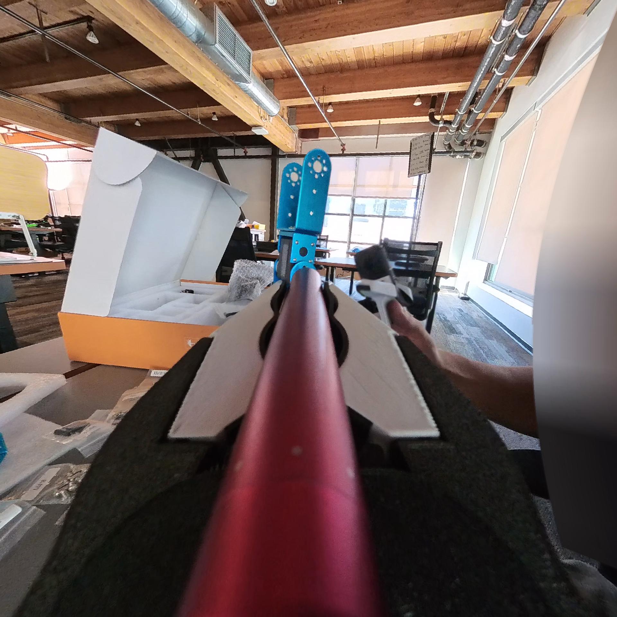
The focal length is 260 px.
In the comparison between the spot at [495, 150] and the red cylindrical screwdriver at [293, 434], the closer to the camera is the red cylindrical screwdriver at [293, 434].
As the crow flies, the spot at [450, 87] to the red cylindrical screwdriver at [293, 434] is 5.3 metres.
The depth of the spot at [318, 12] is 2.9 metres.
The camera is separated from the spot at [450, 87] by 3.7 metres.
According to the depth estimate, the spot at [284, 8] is 3.0 metres from the camera.
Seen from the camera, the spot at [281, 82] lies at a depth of 4.3 metres.
